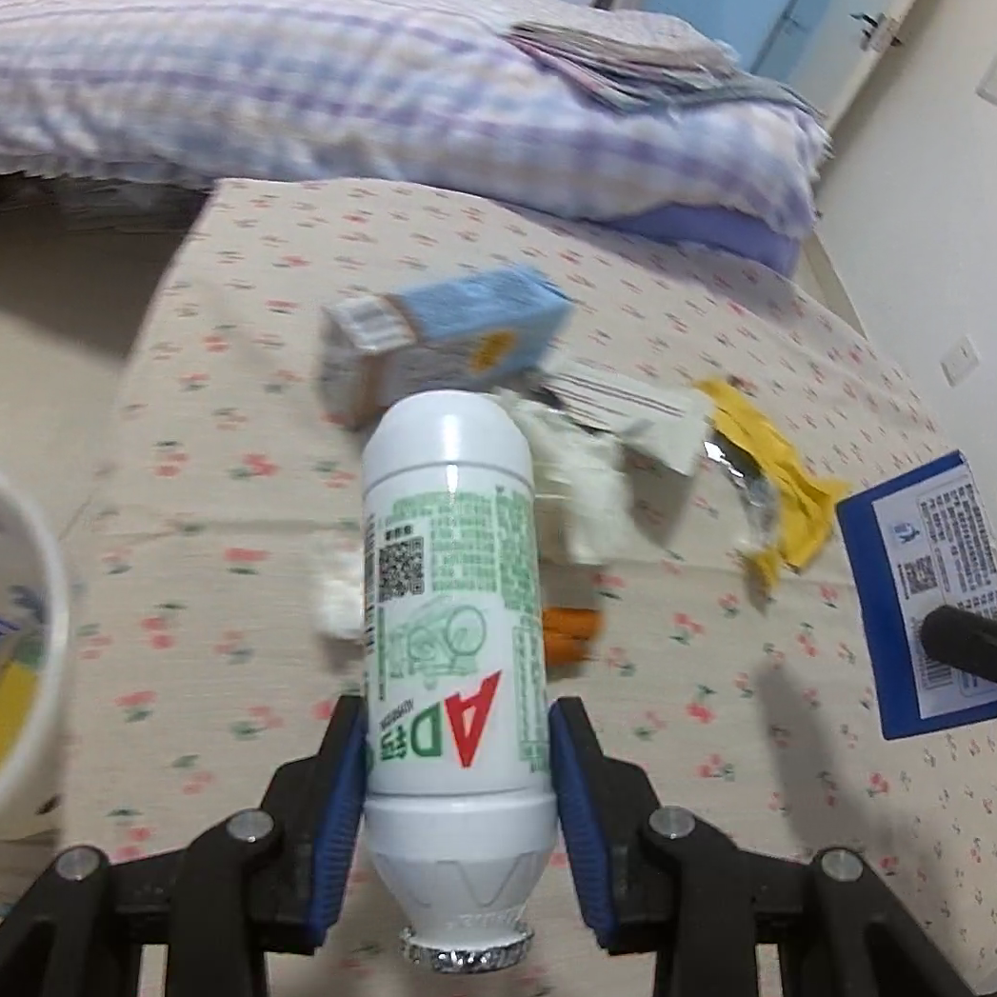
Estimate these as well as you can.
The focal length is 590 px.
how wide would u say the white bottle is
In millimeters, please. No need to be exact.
32 mm.
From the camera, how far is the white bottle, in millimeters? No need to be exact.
91 mm.
